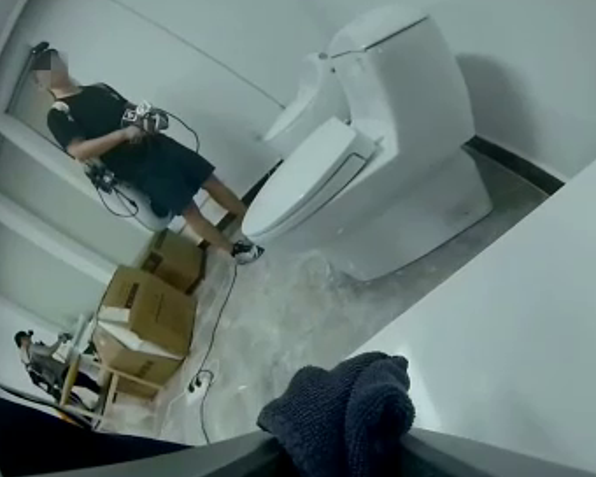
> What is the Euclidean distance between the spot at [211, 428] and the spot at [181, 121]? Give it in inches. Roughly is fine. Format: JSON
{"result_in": 86}
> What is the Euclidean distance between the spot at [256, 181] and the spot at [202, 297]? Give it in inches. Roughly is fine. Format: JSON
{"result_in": 43}
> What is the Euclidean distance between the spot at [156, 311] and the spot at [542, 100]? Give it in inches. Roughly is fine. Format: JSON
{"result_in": 86}
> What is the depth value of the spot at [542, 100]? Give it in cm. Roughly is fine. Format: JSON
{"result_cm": 46}
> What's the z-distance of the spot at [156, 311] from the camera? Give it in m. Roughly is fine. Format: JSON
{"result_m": 1.74}
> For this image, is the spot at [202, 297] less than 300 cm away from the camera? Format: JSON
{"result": true}
